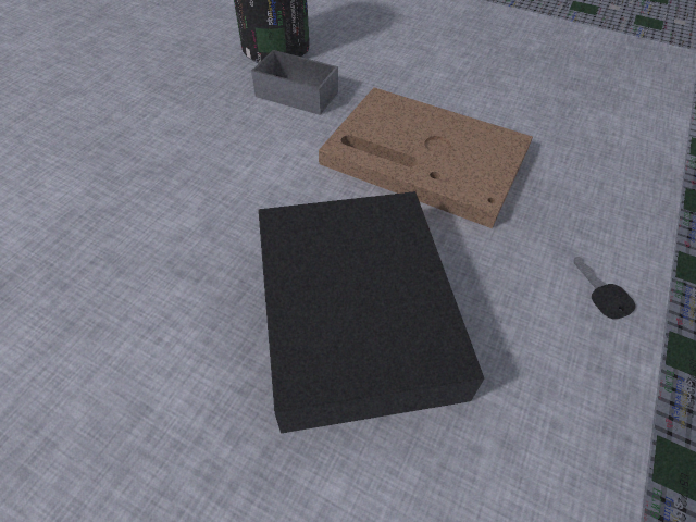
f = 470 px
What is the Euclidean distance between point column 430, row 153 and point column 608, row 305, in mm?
178 millimetres
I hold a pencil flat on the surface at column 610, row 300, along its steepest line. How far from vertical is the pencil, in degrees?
90 degrees
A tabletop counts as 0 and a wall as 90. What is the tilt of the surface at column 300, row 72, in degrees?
90 degrees
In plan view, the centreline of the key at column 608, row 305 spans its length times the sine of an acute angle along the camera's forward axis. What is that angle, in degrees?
69 degrees
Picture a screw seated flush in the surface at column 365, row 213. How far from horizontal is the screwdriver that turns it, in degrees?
90 degrees
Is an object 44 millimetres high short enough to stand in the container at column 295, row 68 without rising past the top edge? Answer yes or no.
no
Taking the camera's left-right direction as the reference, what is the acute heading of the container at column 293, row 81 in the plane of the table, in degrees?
24 degrees
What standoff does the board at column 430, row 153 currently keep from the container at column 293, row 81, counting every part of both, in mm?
34 millimetres
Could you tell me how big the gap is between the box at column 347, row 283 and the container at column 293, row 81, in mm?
148 millimetres
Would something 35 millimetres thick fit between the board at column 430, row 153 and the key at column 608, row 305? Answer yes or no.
yes
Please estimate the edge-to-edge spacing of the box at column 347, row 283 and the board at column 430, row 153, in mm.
25 millimetres
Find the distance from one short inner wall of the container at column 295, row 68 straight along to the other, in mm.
67 millimetres
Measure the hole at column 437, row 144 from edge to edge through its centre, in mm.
23 millimetres
